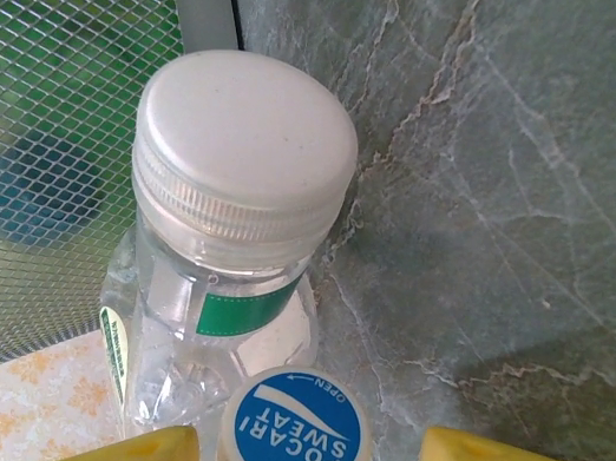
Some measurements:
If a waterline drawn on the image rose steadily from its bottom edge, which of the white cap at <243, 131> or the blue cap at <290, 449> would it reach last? the white cap
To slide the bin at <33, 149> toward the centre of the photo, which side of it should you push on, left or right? left
